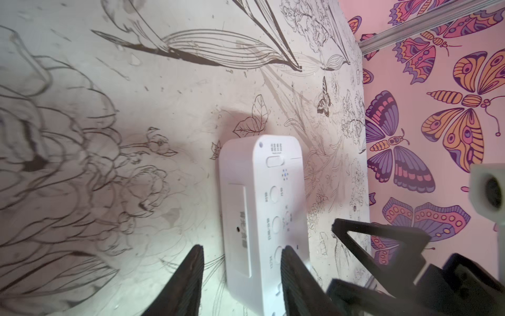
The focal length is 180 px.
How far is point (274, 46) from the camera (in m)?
0.242
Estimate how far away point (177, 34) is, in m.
0.142
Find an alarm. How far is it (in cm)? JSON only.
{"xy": [262, 191], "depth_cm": 13.2}
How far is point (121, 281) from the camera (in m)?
0.107
